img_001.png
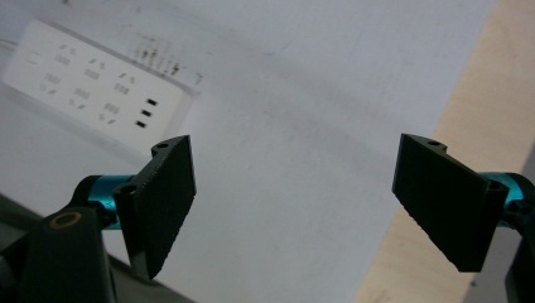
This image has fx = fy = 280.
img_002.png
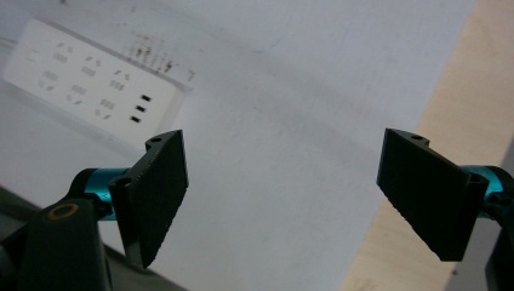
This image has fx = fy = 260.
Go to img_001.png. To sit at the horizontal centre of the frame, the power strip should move right.
